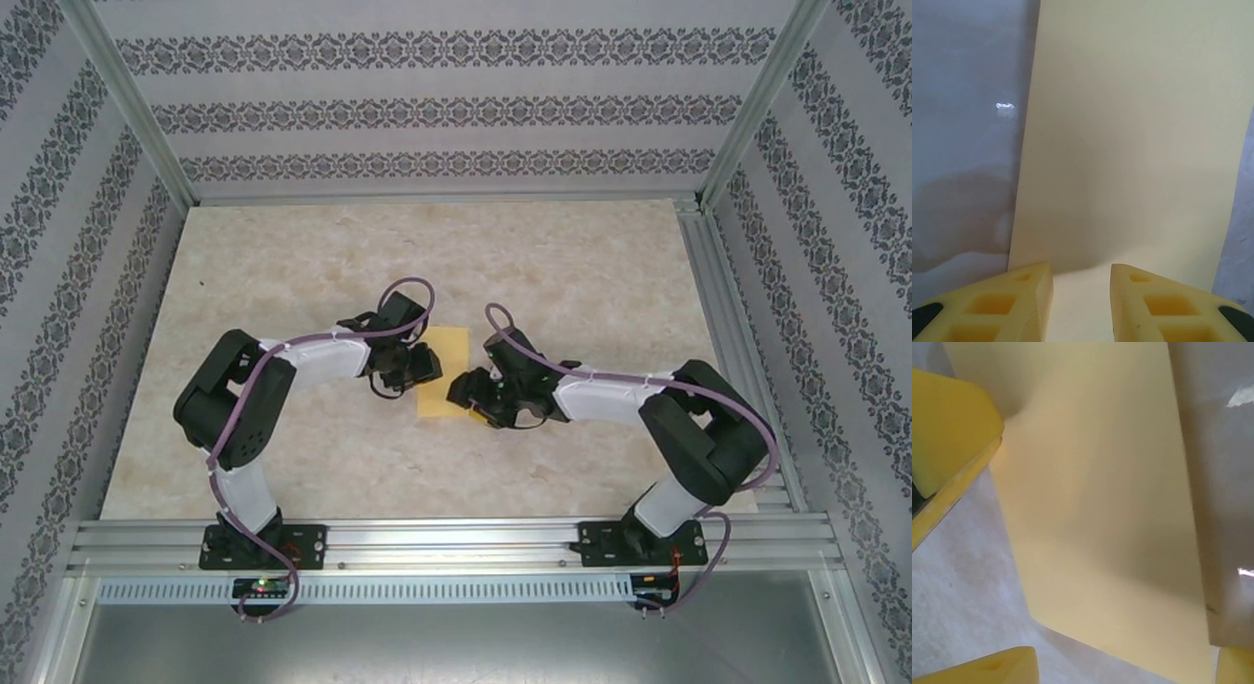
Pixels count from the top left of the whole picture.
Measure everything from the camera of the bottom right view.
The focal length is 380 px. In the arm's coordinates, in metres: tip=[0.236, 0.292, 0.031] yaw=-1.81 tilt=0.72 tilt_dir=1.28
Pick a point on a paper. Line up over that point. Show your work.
Paper: at (1097, 509)
Going straight down, the gripper lands at: (1178, 620)
Offset right in the picture ≈ -0.029 m
Offset up in the picture ≈ 0.028 m
Picture right, in the arm's axes = (cos(yaw), sin(yaw)) = (cos(-1.81), sin(-1.81)) = (-0.237, -0.972)
Picture up, in the arm's axes = (-sin(yaw), cos(yaw)) = (0.972, -0.237)
Move = offset right × picture right + offset up × picture up = -0.029 × (-0.237, -0.972) + 0.028 × (0.972, -0.237) = (0.034, 0.022) m
Target = tip + move = (0.236, 0.292) + (0.034, 0.022) = (0.270, 0.314) m
Length of the move = √(0.034² + 0.022²) = 0.040 m
Lined up to begin with (within 0.02 m)? 0.040 ≥ 0.02, so no
